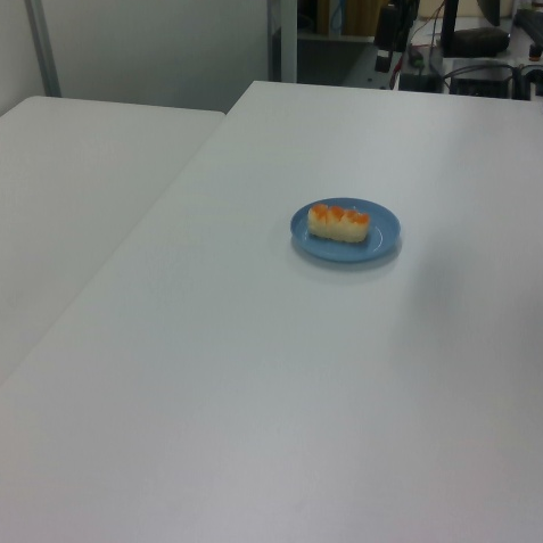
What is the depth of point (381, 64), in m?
1.049
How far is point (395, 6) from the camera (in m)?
0.995
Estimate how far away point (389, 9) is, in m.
0.986
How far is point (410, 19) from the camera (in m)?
1.076
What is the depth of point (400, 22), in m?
1.029
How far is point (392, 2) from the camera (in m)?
1.009
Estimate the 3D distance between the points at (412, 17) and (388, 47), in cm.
10.1
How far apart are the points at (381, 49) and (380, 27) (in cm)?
3.9
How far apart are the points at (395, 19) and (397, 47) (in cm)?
13.9
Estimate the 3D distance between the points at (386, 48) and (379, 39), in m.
0.018
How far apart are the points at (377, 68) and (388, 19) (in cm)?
8.2
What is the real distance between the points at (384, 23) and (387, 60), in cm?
6.6
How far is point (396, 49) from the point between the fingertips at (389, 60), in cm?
4.4
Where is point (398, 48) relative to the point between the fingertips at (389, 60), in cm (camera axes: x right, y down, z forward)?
2.2, -2.8, 2.6
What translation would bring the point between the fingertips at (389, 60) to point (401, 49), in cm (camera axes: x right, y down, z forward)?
2.5, -2.6, 2.6
